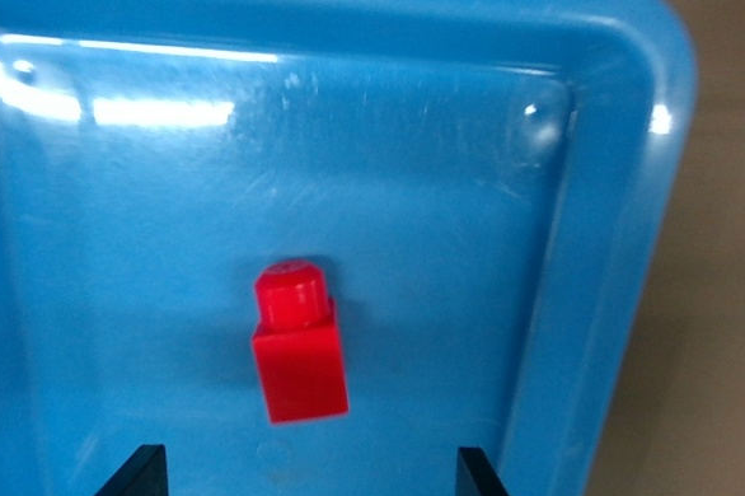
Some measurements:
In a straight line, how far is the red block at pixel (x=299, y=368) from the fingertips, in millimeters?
40 mm
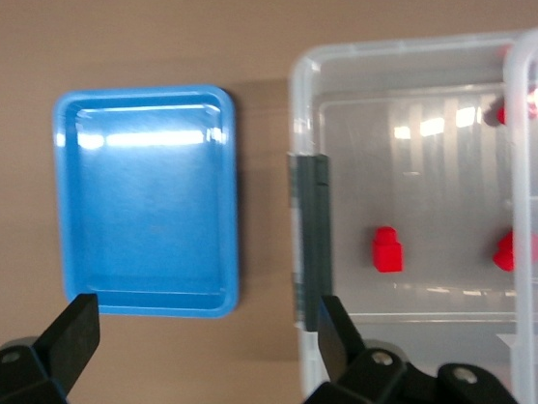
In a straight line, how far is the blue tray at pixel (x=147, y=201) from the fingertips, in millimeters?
422 mm
